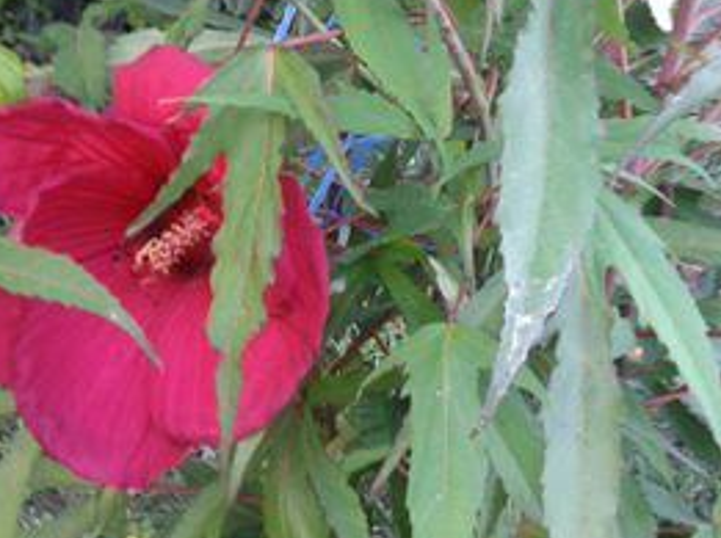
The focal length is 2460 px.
What's farther from the viewpoint: the spot at pixel (x=564, y=53) or the large red flower at (x=147, y=274)?
A: the spot at pixel (x=564, y=53)
B: the large red flower at (x=147, y=274)
B
What's farther from the viewpoint: the spot at pixel (x=534, y=202) or the spot at pixel (x=189, y=335)?
A: the spot at pixel (x=189, y=335)
B: the spot at pixel (x=534, y=202)
A
Depth reading at the spot at pixel (x=291, y=277)?
A: 351.5 centimetres
B: 185.5 centimetres
C: 97.9 centimetres
C
